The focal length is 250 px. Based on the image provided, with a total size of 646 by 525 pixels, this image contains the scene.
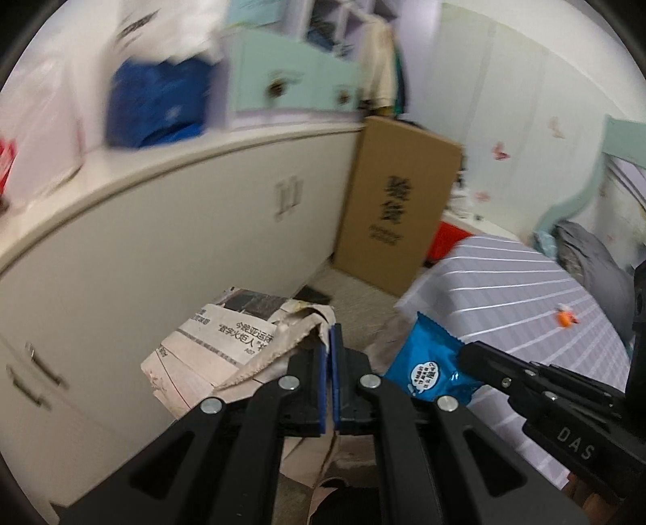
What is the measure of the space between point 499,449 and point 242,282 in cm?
70.7

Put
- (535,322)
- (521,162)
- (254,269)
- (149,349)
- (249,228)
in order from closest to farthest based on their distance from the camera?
(535,322), (149,349), (249,228), (254,269), (521,162)

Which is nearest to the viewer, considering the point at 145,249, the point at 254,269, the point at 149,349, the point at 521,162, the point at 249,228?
the point at 145,249

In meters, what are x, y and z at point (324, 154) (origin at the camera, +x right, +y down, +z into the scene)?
(-0.001, -0.397, 0.789)

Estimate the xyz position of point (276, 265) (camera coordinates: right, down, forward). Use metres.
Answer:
(-0.164, -0.016, 0.840)

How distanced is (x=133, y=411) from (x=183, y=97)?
0.748 meters

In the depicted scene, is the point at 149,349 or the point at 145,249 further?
the point at 149,349

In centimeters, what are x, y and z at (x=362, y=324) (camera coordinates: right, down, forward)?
(17.1, 25.0, 110.6)

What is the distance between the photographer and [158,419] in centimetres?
49.7

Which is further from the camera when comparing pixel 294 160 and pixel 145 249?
pixel 294 160

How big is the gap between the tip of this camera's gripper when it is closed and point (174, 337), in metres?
0.097

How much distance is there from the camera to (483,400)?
166mm

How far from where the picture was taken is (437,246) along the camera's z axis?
55.35 inches

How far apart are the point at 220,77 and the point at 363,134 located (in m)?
0.683

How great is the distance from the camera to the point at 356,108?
3.269ft

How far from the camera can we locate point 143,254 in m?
0.347

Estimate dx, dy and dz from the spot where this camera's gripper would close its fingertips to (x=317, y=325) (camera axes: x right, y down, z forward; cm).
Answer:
(-0.3, -0.8, -1.1)

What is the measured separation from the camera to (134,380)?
15.52 inches

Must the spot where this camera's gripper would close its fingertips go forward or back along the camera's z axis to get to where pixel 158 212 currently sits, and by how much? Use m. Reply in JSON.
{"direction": "forward", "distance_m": 0.214}

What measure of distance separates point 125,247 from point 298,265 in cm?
74.0

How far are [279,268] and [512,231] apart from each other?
5.300ft

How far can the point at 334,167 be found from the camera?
90.7cm

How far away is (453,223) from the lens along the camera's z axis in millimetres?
1313

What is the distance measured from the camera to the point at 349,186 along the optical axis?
114.1 cm

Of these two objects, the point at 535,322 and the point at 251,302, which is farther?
the point at 535,322

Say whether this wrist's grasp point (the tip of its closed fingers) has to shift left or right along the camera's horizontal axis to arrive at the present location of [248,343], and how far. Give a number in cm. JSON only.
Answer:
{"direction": "left", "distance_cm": 3.9}

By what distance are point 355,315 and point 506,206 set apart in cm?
130.0
